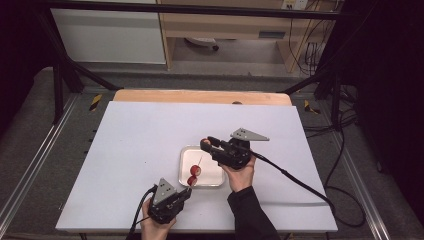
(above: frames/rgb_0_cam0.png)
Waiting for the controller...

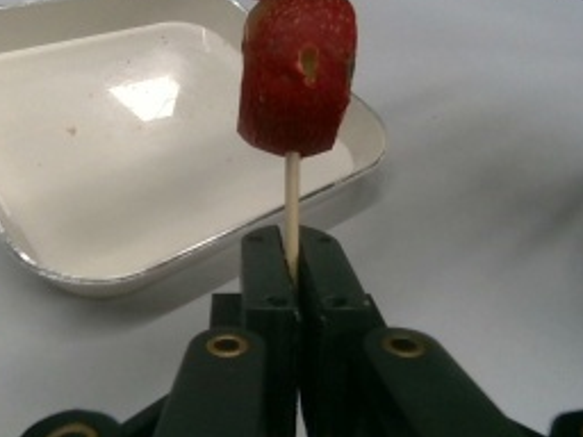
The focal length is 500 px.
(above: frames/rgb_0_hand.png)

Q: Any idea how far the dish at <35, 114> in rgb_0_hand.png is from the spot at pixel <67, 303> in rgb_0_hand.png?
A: 8.8 cm.
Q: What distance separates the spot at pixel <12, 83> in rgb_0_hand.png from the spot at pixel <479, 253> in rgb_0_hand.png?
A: 19.9 cm.
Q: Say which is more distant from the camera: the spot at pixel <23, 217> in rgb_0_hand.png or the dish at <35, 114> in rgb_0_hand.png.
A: The dish at <35, 114> in rgb_0_hand.png.
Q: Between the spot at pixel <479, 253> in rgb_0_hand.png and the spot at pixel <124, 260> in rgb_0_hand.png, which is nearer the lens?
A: The spot at pixel <124, 260> in rgb_0_hand.png.
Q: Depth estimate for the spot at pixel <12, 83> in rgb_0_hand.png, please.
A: 19.4 cm.
